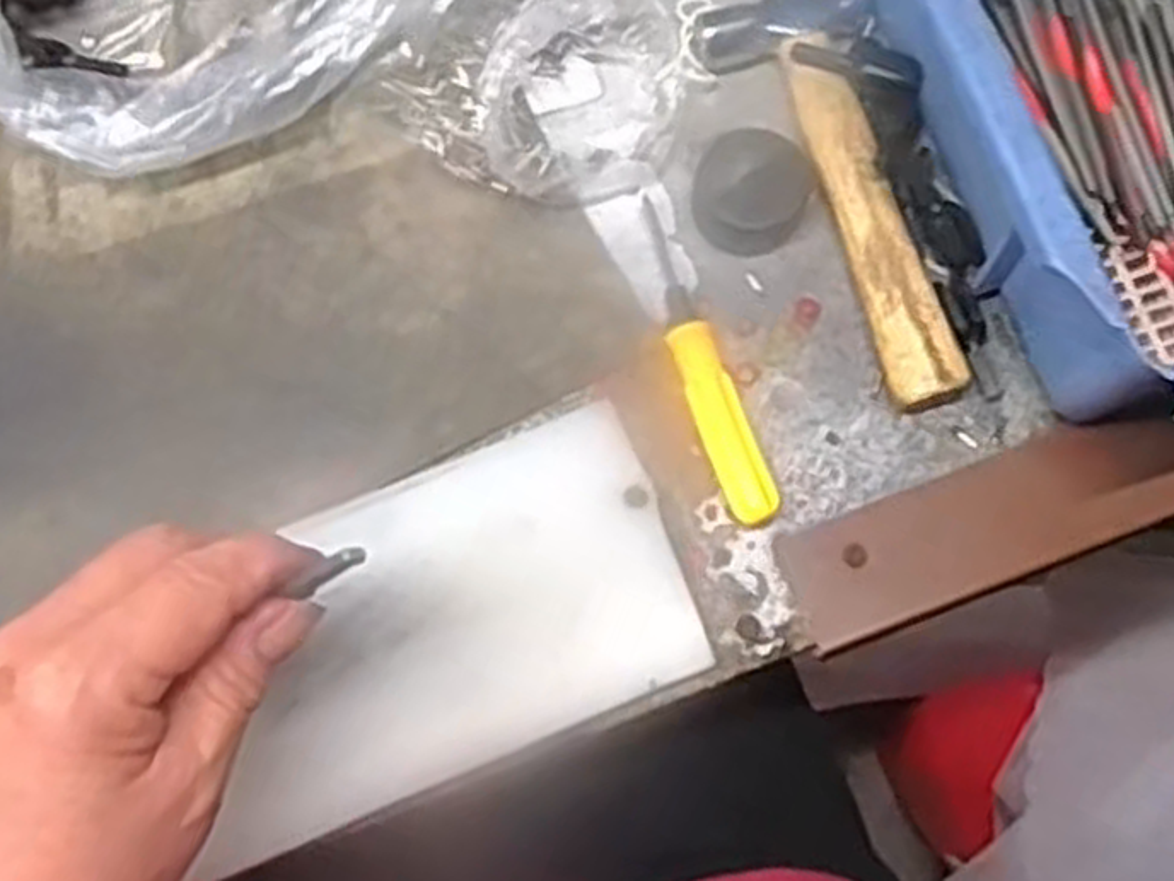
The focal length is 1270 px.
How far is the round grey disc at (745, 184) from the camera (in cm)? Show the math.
Edges: (752, 127), (752, 256)
True size parallel to the image plane ~ 4.4 cm
Size in pixels = 256 - 127 = 129 px
Depth = focal length * true size / size in pixels = 1270 * 4.4 / 129 = 43.3 cm
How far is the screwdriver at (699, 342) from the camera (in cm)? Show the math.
Edges: (641, 195), (770, 522)
True size parallel to the image plane ~ 11.7 cm
Size in pixels = sqrt((770 - 641)**2 + (522 - 195)**2) = 352 px
Depth = focal length * true size / size in pixels = 1270 * 11.7 / 352 = 42.2 cm
